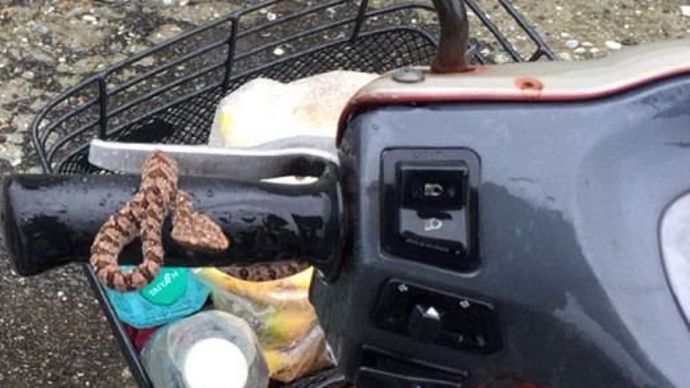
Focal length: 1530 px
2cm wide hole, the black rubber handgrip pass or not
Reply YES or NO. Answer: NO
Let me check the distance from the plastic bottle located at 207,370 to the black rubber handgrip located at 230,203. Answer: It comes to 16.4cm.
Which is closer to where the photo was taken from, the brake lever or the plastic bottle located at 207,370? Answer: Going with the brake lever.
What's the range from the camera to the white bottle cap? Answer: Roughly 72.5cm from the viewpoint.
